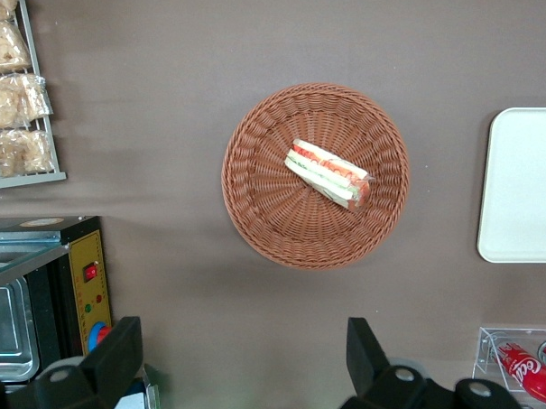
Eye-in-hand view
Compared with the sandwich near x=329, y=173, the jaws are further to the left in the image.
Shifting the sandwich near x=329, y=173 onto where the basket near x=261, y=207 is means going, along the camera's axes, 10.6 centimeters left, 5.0 centimeters down and 7.1 centimeters forward.
